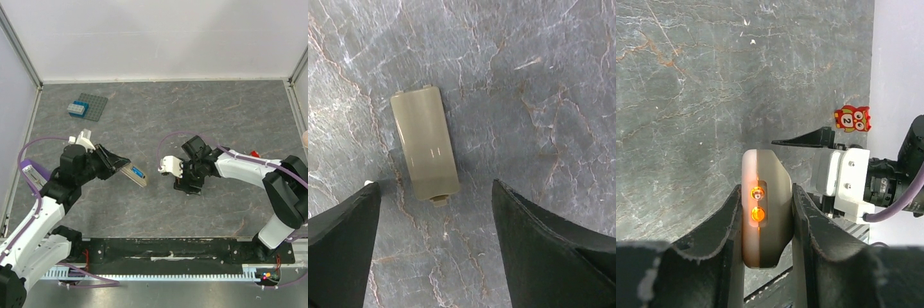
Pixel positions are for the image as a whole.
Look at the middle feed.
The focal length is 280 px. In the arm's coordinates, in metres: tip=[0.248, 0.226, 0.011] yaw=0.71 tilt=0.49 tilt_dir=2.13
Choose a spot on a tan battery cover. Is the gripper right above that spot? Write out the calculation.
Tan battery cover: at (424, 140)
Spot straight below the gripper: (435, 186)
Error right in the image ≈ -0.005 m
Error up in the image ≈ 0.027 m
Image right, in the arm's axes = (cos(yaw), sin(yaw)) = (cos(0.71), sin(0.71)) = (0.758, 0.652)
Image up, in the arm's axes = (-sin(yaw), cos(yaw)) = (-0.652, 0.758)
Move = error right * image right + error up * image up = -0.005 * (0.758, 0.652) + 0.027 * (-0.652, 0.758) = (-0.021, 0.017) m
New position = tip + move = (0.248, 0.226) + (-0.021, 0.017) = (0.227, 0.243) m
Length of the move = sqrt((-0.021)^2 + 0.017^2) = 0.027 m
Lined up (within 0.02 m)? 0.027 >= 0.02, so no
